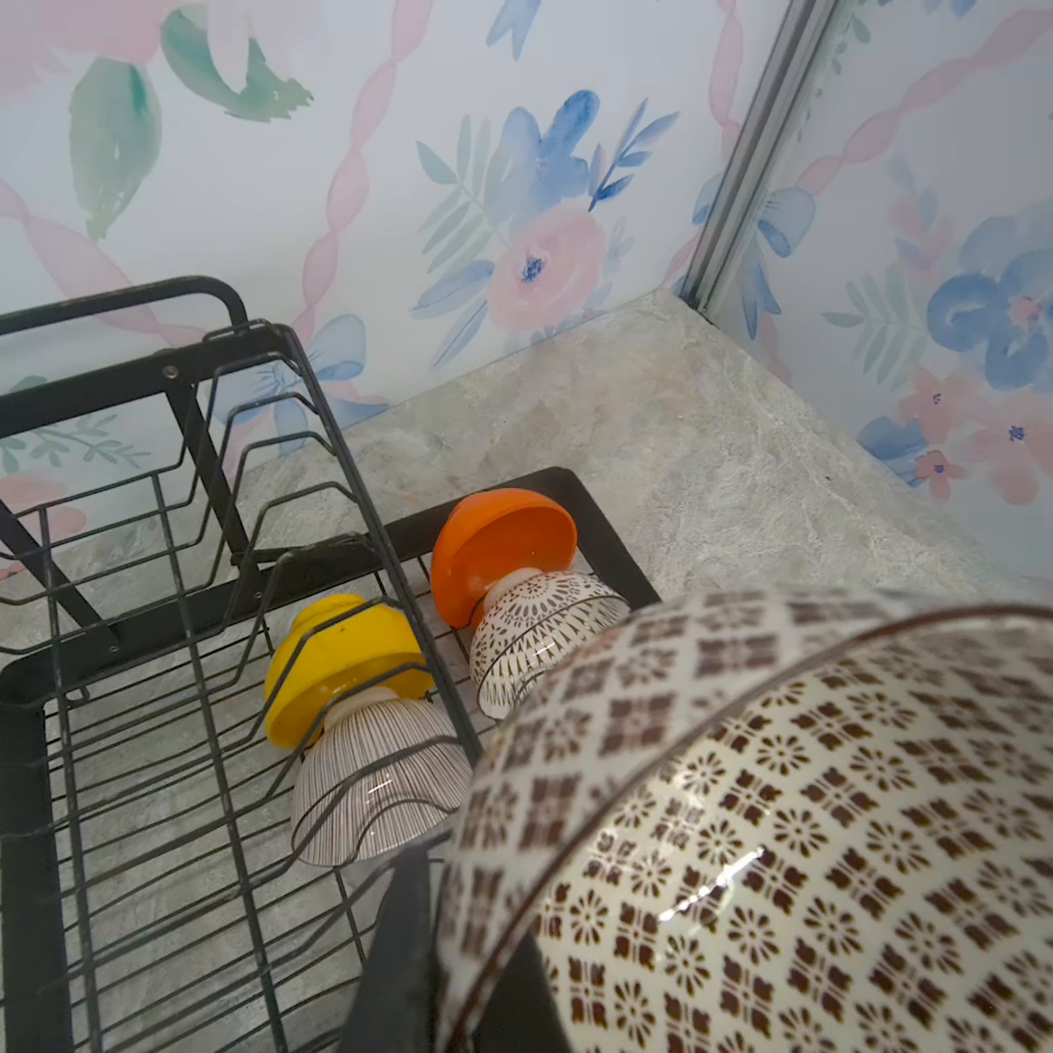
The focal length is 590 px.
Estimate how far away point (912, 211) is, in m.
0.521
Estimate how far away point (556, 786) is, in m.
0.066
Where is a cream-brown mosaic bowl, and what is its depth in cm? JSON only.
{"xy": [827, 817], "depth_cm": 12.0}
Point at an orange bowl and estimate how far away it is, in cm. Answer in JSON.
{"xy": [505, 532], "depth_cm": 40.4}
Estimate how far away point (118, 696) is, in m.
0.417
